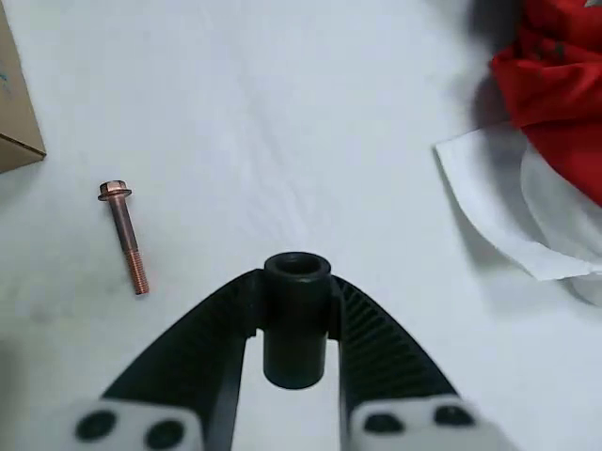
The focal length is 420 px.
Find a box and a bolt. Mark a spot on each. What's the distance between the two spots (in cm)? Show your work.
Box: pixel (15, 122), depth ≈ 26.0 cm
Bolt: pixel (124, 235), depth ≈ 27.2 cm
Difference in the image plane ≈ 9.3 cm
Depth difference = 27.2 − 26.0 = 1.2 cm
Distance = √(difference in the image plane² + depth difference²) = √(9.3² + 1.2²) = 9.4 cm
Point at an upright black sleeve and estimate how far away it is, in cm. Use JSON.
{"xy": [296, 318], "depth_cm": 12.5}
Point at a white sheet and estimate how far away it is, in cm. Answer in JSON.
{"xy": [499, 206], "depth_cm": 28.4}
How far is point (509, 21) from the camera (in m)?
0.30
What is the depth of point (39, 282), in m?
0.28
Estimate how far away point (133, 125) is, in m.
0.29
